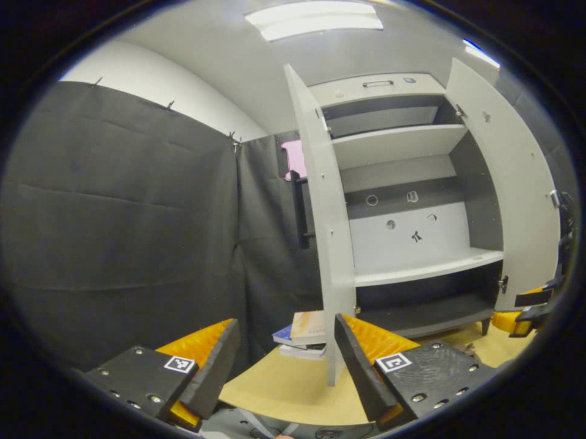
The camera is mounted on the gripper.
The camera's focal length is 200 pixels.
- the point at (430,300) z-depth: 54 cm.
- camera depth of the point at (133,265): 59 cm.
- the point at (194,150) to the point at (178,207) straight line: 47 cm.
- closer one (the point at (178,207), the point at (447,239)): The point at (447,239).
